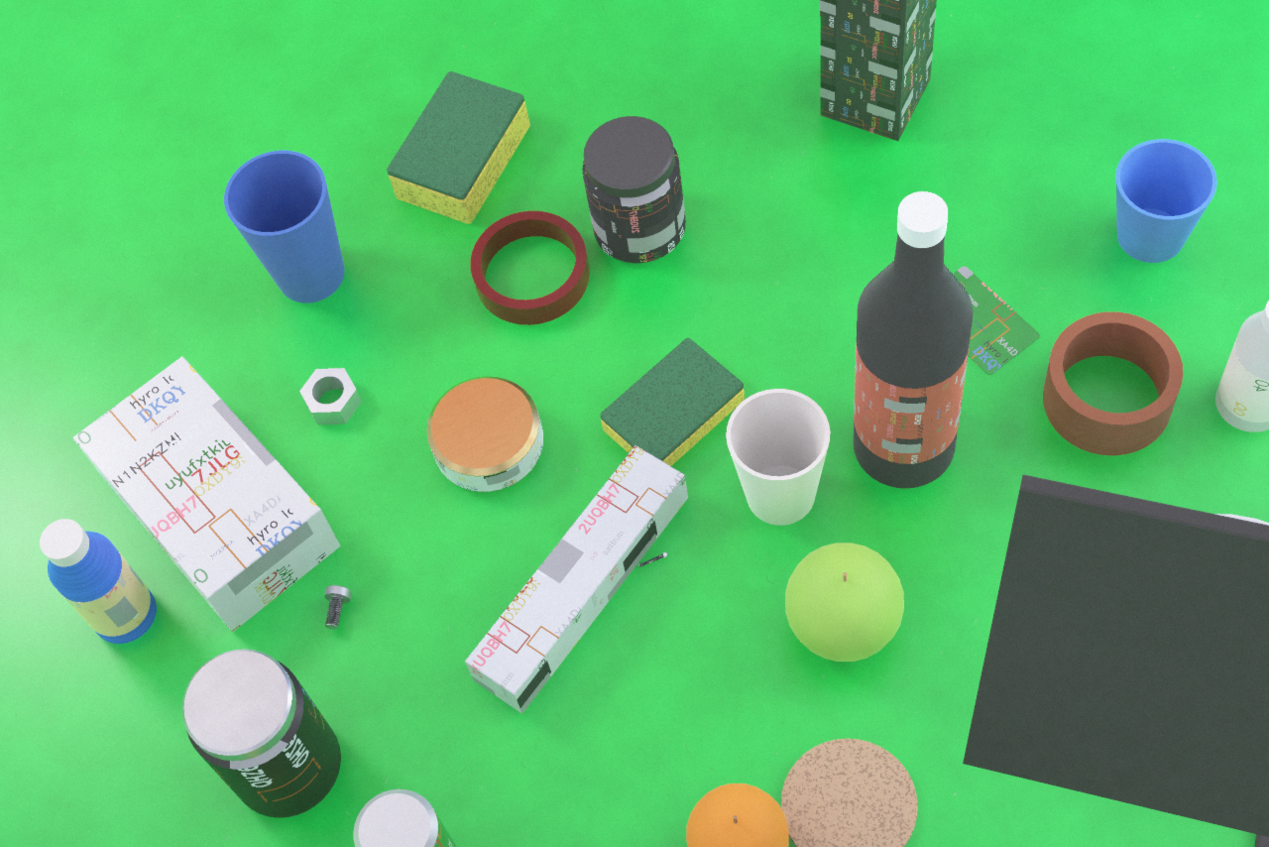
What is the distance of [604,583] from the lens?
1.327 m

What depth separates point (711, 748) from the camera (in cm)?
129.6

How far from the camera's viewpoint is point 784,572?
4.442 feet

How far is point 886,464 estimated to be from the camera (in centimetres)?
135.1

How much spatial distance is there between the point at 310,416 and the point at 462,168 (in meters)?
0.236

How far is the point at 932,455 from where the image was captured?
4.393 feet

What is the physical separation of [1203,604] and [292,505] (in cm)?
70.3

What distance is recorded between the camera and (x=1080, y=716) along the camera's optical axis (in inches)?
40.13

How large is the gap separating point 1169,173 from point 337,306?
2.170 feet

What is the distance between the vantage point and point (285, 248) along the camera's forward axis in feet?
4.651

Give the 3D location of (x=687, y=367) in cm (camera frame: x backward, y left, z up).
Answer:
(-141.4, -4.0, 4.3)

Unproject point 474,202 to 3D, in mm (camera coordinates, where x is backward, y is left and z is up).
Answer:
(-1515, 130, 179)

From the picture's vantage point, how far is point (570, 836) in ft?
4.182

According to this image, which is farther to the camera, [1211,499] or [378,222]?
[378,222]

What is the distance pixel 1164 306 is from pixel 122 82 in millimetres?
903

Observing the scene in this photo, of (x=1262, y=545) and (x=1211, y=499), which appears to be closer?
(x=1262, y=545)

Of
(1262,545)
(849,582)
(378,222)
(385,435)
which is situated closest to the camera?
(1262,545)

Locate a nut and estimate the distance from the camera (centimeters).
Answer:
(325,384), 145.3 centimeters
